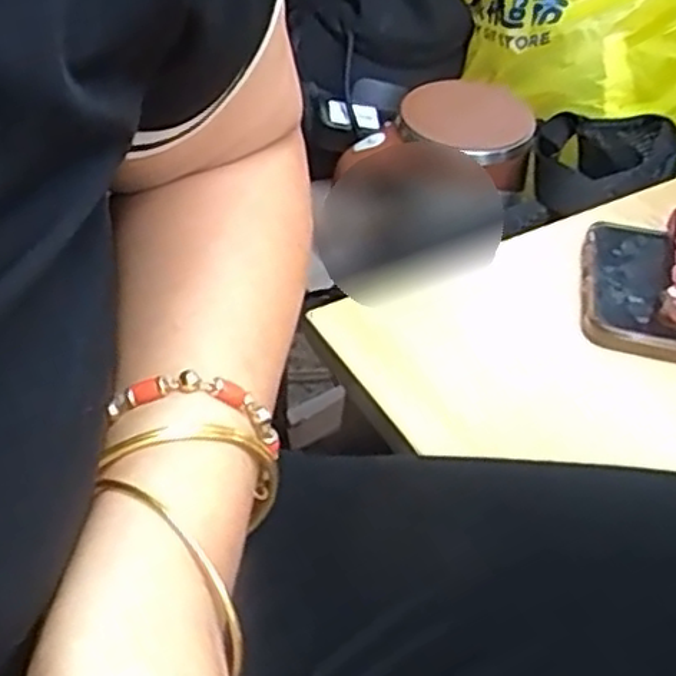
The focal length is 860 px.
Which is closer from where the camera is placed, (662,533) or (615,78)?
(662,533)

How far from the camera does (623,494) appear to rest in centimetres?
23.5

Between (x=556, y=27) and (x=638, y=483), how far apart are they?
0.480 meters

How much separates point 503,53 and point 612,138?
0.385 feet

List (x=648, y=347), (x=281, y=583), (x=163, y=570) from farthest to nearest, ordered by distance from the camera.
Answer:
(x=648, y=347)
(x=281, y=583)
(x=163, y=570)

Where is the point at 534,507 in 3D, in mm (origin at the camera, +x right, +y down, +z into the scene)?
(51, 44, 245)

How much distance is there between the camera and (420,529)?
25.0 centimetres

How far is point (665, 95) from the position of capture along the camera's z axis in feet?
2.178

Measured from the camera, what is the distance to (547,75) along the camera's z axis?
0.637m

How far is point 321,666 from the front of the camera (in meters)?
0.232

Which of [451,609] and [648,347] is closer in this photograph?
[451,609]

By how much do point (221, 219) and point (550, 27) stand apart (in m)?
0.439

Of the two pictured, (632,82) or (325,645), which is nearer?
(325,645)

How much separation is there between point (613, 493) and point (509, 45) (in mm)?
487

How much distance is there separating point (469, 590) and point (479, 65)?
0.554m

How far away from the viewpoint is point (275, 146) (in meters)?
0.314

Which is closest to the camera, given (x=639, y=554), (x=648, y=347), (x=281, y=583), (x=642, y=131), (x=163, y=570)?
(x=163, y=570)

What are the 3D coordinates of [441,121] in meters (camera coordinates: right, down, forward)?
(0.067, -0.143, 0.568)

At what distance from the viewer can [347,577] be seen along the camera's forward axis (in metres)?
0.241

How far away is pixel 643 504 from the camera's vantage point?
0.231m

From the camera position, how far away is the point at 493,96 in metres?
0.587

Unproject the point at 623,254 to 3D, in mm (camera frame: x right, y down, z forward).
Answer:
(127, -39, 409)

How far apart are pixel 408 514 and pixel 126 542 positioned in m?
0.088
